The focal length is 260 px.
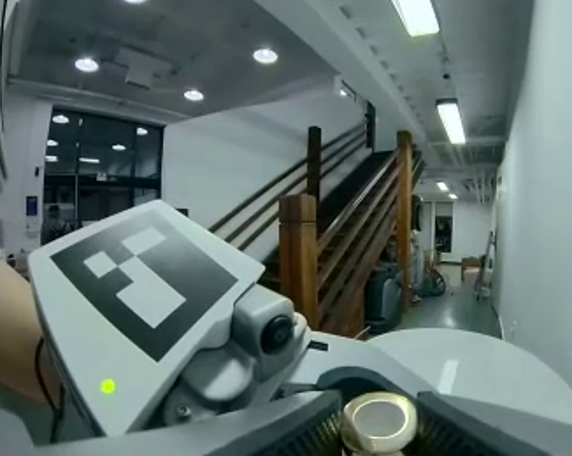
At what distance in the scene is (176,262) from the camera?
0.387 feet

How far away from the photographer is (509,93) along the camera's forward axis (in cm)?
188.6

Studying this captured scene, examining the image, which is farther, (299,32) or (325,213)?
(325,213)

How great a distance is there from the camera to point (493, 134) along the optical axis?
103.36 inches

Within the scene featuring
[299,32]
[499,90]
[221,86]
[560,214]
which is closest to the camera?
[560,214]

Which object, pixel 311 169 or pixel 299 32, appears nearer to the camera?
pixel 299 32

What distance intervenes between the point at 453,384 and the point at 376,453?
576mm

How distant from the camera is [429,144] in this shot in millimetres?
3354

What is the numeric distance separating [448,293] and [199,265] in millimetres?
4217

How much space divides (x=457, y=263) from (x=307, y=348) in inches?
163.75

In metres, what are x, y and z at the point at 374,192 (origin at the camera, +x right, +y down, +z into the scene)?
(0.847, -0.371, 2.529)

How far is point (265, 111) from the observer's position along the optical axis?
11.153 ft

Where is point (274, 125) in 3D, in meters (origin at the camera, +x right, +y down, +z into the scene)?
(-0.184, -1.316, 3.504)

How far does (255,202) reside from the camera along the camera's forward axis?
3258 mm

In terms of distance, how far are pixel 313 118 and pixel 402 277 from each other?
2.733 meters

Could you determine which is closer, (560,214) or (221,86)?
(560,214)

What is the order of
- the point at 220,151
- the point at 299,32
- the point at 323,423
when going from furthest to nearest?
1. the point at 220,151
2. the point at 299,32
3. the point at 323,423

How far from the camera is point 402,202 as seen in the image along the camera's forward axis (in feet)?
9.695

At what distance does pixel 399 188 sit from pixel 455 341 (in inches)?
101.22

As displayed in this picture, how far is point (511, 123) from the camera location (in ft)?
6.093

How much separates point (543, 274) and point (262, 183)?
3.015 metres

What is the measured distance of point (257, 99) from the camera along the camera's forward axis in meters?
3.437

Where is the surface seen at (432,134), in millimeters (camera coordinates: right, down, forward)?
(1975, -1412, 3343)
